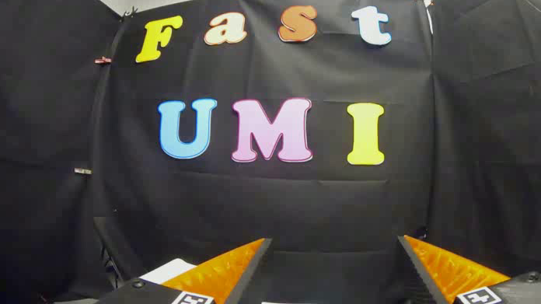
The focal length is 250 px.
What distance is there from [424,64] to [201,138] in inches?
46.87

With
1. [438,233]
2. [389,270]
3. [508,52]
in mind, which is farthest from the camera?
[389,270]

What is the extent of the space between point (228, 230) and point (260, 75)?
0.860 metres

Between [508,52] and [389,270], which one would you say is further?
[389,270]

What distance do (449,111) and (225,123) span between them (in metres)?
1.030

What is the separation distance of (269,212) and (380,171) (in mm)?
551

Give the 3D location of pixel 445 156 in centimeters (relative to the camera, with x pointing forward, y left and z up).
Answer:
(90.7, -76.0, -4.2)

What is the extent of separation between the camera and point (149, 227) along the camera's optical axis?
1240 millimetres

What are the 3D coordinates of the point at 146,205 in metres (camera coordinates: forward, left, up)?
(1.239, 0.712, -0.350)

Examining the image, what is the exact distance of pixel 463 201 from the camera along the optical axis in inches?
31.03

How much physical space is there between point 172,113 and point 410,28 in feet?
4.454

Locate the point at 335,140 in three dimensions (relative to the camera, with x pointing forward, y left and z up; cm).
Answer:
(108.0, -28.6, 5.8)

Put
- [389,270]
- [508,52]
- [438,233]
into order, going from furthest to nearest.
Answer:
[389,270]
[438,233]
[508,52]

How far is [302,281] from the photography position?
1.106 m

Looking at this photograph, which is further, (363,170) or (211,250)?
(211,250)

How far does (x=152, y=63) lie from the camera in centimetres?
125.6

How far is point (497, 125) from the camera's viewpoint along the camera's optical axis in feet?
2.011

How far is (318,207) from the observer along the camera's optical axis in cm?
108.9

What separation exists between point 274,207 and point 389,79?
34.56 inches

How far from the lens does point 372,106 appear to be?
3.459 feet

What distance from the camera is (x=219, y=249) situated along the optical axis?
117.1 centimetres

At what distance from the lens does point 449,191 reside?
0.874 metres
